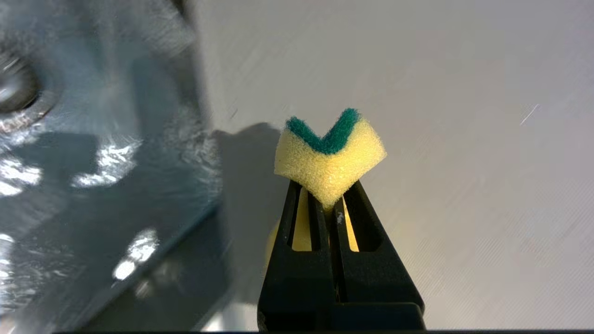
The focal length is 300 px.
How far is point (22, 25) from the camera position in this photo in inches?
14.49

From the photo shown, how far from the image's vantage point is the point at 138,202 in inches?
15.70

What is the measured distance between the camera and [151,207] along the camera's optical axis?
0.404 metres

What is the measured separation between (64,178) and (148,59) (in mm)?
207

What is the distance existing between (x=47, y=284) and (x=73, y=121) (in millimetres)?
197

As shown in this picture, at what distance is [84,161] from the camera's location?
37.9 centimetres

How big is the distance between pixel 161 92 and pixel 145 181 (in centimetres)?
13.9

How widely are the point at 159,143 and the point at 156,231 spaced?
12.7 cm

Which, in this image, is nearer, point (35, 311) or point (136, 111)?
point (35, 311)

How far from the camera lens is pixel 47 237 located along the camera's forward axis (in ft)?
1.112

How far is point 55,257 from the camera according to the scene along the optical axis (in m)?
0.338

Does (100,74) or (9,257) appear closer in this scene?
(9,257)

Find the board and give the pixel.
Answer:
[441, 139]

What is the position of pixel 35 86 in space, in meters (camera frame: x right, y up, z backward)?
(-0.326, 0.103, -0.365)

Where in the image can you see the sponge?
(329, 158)

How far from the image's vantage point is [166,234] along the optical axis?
1.313 ft

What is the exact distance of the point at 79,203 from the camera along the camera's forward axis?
364mm

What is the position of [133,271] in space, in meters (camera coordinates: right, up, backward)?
(-0.206, -0.126, -0.371)
